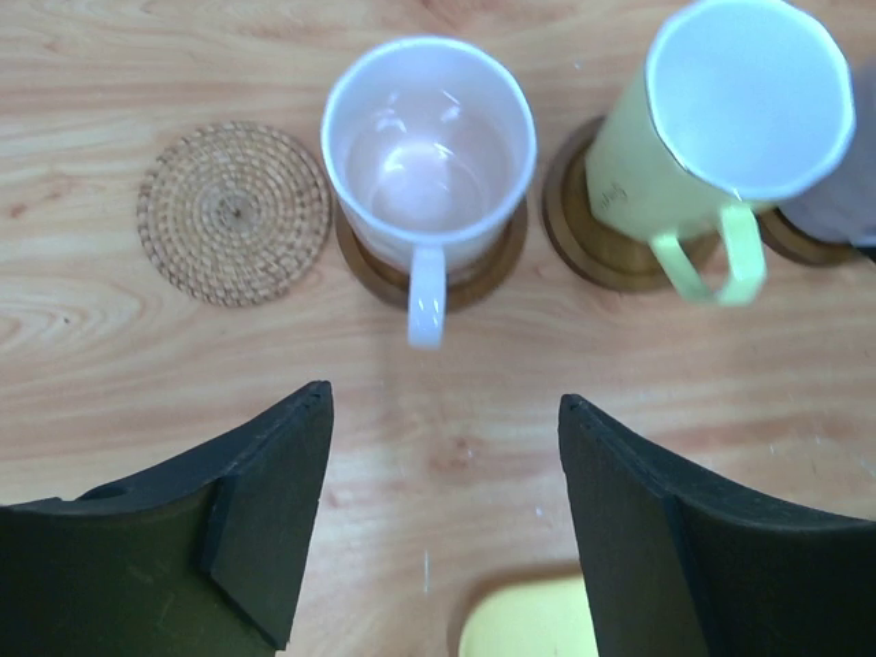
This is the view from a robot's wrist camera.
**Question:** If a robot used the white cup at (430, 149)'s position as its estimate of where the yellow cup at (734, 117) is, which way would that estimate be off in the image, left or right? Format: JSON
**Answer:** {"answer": "left"}

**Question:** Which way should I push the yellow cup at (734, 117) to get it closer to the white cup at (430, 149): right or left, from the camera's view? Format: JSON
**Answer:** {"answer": "left"}

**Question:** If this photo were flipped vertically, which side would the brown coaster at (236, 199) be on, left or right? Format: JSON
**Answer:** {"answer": "left"}

